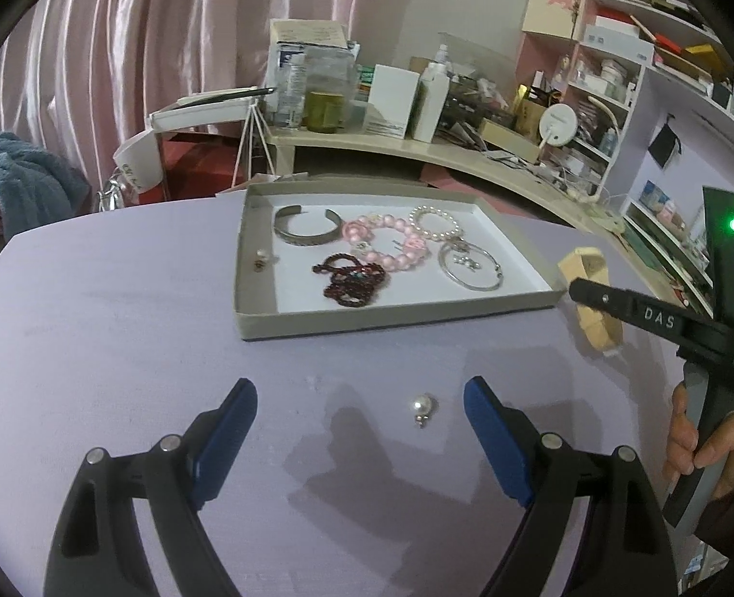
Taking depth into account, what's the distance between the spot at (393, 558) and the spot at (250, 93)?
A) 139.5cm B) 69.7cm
B
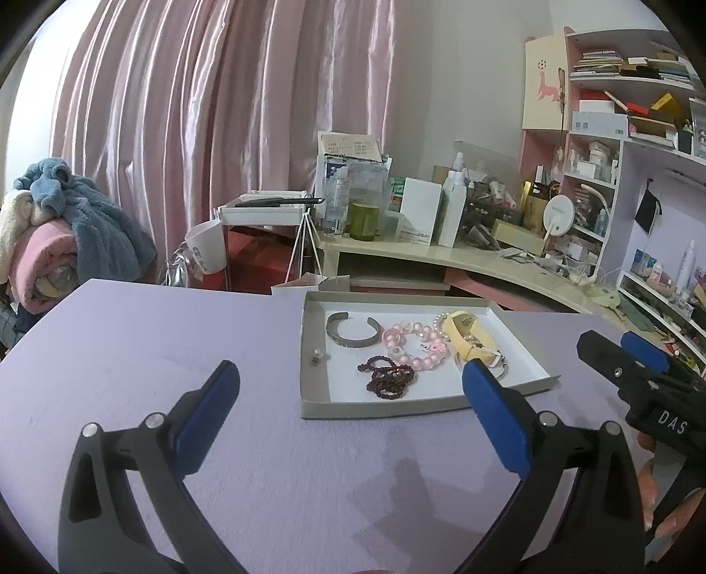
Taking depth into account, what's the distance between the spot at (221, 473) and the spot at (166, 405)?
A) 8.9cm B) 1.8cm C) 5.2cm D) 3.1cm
A
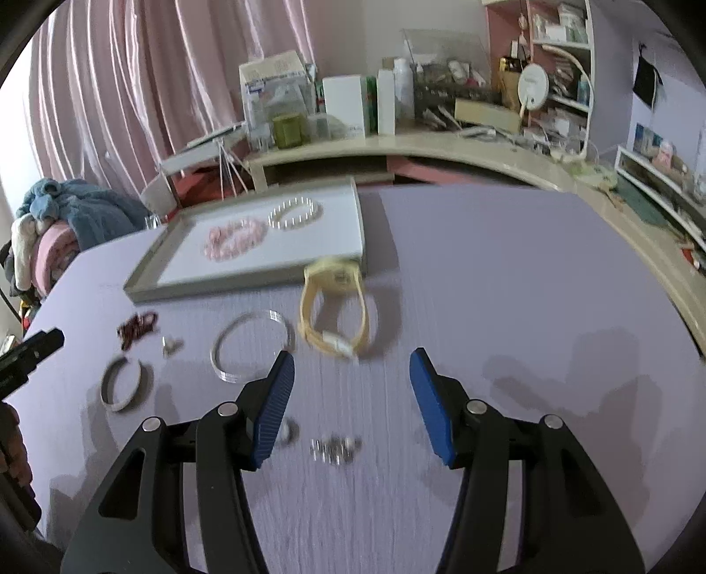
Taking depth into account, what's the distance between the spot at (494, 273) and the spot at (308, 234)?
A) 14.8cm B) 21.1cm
B
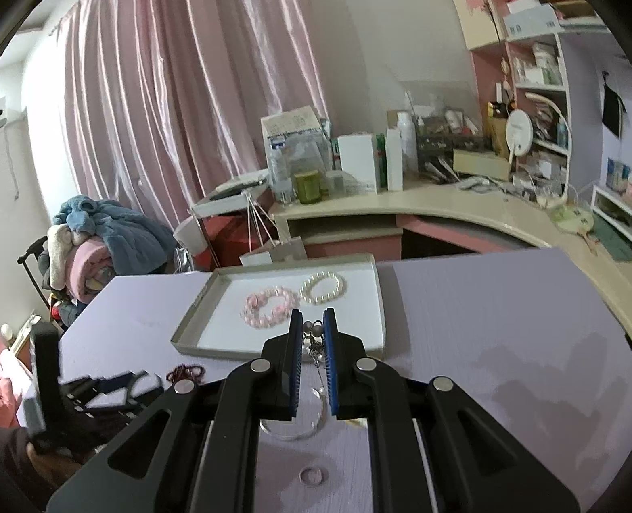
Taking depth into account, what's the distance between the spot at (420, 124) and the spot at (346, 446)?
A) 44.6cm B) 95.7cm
B
